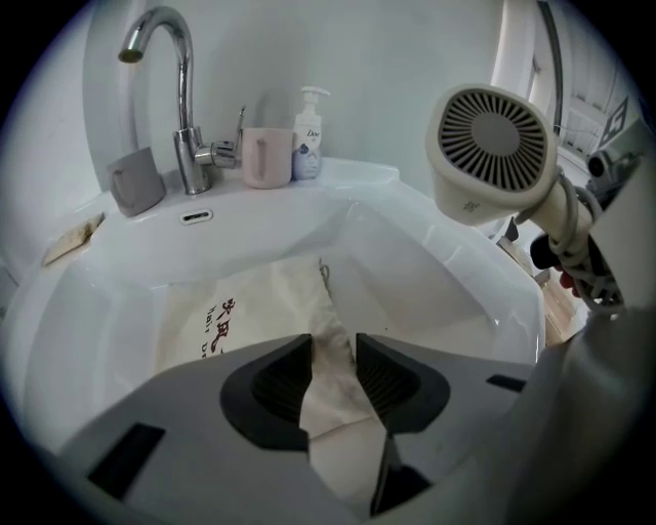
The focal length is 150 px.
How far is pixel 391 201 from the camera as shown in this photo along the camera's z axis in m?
0.330

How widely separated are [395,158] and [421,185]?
23.9 centimetres

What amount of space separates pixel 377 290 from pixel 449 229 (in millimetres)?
201

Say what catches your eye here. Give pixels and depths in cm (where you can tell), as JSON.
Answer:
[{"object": "cloth bag", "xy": [246, 308]}, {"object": "soap bottle", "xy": [308, 133], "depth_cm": 22.1}, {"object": "hair dryer", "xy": [492, 144]}, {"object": "chrome tap", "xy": [179, 92]}, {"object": "white sink", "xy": [410, 267], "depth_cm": 22.2}, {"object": "pink cup", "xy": [267, 156], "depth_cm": 19.3}]

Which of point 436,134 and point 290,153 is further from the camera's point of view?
point 290,153

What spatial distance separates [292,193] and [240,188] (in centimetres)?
8.9

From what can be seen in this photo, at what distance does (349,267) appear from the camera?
30.5 cm

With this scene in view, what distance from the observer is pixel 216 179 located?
23.4 cm

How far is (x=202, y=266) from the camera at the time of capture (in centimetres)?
23.3

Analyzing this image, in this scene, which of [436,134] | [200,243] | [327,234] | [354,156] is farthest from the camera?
[354,156]

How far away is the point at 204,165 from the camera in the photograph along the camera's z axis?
0.187m

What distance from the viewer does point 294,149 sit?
0.233m

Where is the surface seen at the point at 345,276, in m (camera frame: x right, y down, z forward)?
(0.027, 0.029, 0.291)

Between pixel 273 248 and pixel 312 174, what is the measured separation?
6.43 inches

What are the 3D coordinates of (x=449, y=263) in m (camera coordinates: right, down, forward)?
(0.172, 0.003, 0.194)

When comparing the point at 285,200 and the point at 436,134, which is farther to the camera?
the point at 285,200

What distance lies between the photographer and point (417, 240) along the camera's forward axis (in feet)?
0.723

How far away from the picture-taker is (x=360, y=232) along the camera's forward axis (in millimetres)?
300
